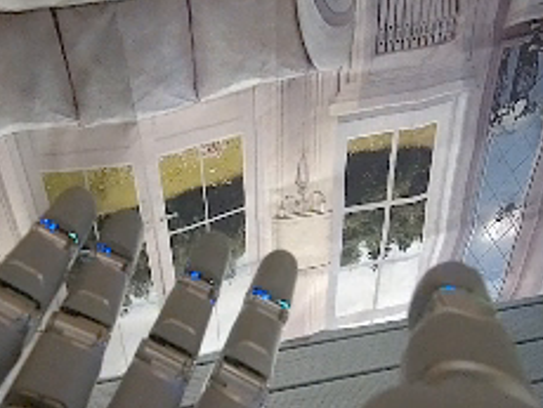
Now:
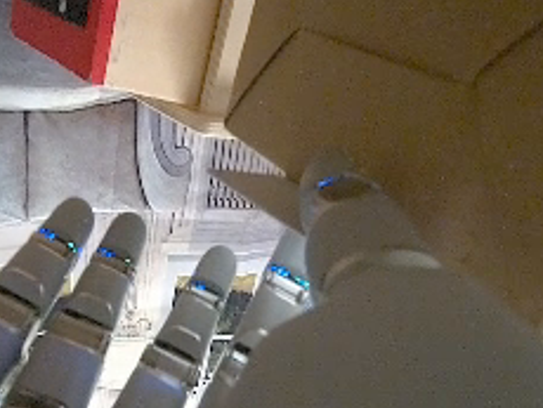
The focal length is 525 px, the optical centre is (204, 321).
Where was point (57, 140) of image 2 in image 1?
[219, 10]
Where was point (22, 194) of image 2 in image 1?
[191, 74]
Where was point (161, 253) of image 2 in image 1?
[330, 116]
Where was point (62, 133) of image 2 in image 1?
[222, 1]
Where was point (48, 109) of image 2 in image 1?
out of view
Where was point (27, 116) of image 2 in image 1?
out of view
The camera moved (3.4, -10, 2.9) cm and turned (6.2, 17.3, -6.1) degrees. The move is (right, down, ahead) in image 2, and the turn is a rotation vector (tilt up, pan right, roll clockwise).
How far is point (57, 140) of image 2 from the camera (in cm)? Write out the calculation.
Same point in image 1: (219, 10)
Lens distortion: small, but non-square pixels can throw off triangulation
Estimated depth ≈ 74.3 cm
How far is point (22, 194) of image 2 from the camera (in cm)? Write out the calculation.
Same point in image 1: (191, 74)
Lens distortion: small, but non-square pixels can throw off triangulation
Estimated depth ≈ 75.3 cm
